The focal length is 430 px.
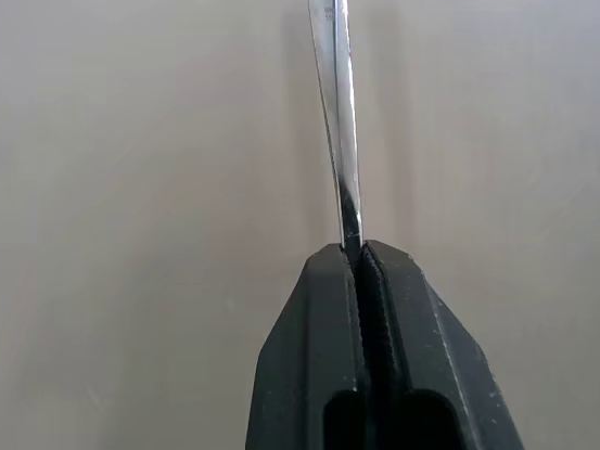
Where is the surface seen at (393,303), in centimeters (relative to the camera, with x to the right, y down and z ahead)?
(1.5, 1.3, 6.9)

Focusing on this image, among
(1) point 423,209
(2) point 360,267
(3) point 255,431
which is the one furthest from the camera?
(1) point 423,209

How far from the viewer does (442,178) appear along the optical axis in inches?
4.79

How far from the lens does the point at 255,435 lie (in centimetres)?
5.6

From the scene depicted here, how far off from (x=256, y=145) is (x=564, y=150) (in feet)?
0.304

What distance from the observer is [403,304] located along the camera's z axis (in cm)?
6.9

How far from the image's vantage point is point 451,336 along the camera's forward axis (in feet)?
0.211

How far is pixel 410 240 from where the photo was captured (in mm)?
112

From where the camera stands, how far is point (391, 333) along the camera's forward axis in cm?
6.4

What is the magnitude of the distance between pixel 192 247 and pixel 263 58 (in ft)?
0.239

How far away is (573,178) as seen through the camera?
0.390ft

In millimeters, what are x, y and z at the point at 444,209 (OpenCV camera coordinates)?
(40, -4, 116)

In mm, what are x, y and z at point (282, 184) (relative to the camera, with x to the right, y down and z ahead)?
(-5, -12, 124)

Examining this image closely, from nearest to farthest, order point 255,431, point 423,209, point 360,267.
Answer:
point 255,431
point 360,267
point 423,209

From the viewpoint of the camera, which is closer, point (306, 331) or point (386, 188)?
point (306, 331)

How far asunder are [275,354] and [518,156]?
9.9cm

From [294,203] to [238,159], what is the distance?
2.4cm

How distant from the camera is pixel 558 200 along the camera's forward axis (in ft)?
0.379

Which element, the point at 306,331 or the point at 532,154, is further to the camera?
the point at 532,154

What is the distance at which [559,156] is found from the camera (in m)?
0.123

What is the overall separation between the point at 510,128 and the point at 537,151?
0.43 inches

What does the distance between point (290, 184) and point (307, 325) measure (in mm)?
66
